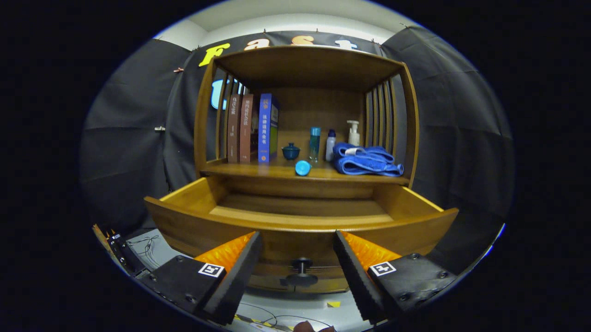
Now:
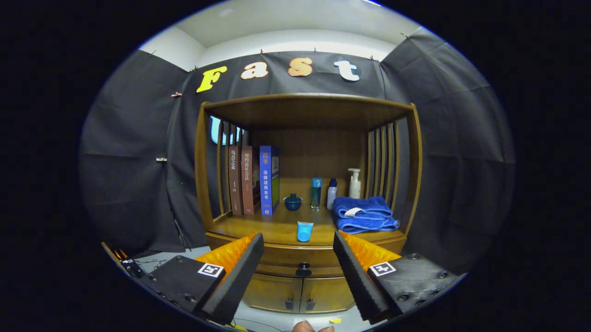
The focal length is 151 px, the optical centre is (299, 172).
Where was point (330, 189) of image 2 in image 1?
[329, 139]
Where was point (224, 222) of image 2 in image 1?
[218, 166]
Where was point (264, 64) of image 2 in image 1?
[266, 40]
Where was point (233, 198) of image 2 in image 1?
[230, 143]
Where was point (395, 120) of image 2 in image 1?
[390, 77]
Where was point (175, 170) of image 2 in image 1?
[173, 139]
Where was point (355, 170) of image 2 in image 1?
[354, 122]
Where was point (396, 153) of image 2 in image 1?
[392, 103]
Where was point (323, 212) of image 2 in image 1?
[322, 162]
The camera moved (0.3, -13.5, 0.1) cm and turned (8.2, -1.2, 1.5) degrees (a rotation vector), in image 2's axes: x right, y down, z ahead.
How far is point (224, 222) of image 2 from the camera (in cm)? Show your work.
Match in image 1: (218, 166)
Lens distortion: too large to triangulate
Depth: about 39.6 cm
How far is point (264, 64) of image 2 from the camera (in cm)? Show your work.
Match in image 1: (266, 40)
Lens distortion: too large to triangulate
Depth: about 91.2 cm
